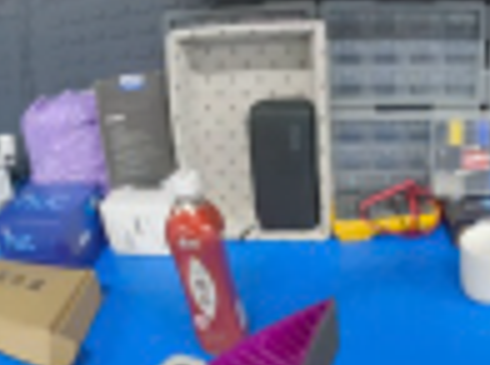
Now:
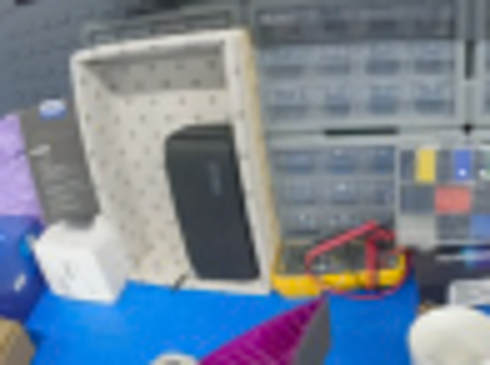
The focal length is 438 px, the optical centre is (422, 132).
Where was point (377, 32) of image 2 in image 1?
[419, 32]
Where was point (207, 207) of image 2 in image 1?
[284, 163]
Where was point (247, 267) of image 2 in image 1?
[311, 216]
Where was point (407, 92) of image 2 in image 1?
[440, 78]
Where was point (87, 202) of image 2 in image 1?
[159, 166]
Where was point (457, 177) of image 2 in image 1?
[478, 143]
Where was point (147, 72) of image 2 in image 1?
[229, 54]
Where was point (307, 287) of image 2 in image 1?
[362, 230]
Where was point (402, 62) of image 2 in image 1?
[437, 55]
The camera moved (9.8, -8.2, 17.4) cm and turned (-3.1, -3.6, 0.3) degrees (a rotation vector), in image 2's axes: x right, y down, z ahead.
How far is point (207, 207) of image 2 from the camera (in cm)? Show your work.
Same point in image 1: (284, 163)
Lens distortion: too large to triangulate
Depth: about 50.3 cm
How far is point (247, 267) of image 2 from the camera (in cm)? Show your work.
Same point in image 1: (311, 216)
Lens distortion: too large to triangulate
Depth: about 54.0 cm
